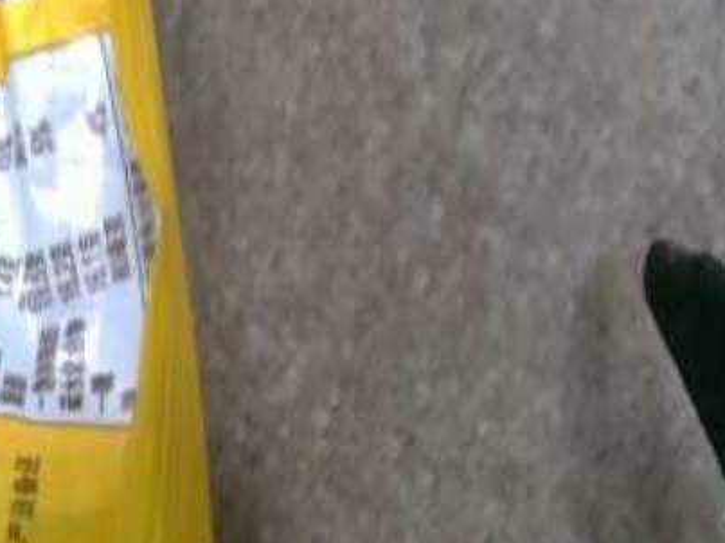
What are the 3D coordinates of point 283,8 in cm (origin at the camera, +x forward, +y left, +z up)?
(14.3, 1.3, 3.2)

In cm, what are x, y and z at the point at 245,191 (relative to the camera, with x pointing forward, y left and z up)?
(13.7, 1.8, 0.9)

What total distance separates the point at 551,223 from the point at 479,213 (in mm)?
12

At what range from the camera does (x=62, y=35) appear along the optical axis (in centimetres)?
8.4

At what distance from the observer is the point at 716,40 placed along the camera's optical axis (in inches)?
6.26

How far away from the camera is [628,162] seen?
153 millimetres

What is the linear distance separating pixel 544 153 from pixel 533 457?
0.036 metres

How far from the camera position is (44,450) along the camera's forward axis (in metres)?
0.079

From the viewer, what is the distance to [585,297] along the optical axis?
0.148m

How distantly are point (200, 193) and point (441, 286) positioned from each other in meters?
0.039

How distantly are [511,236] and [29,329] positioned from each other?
0.086 m

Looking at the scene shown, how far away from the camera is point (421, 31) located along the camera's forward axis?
0.148 m

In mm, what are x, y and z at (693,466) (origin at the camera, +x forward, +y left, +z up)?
(149, -50, -23)

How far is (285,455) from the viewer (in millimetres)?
134

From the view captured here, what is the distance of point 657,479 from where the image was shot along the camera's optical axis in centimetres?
14.7

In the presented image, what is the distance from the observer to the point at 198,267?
134 millimetres

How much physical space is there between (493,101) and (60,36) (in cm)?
8.2
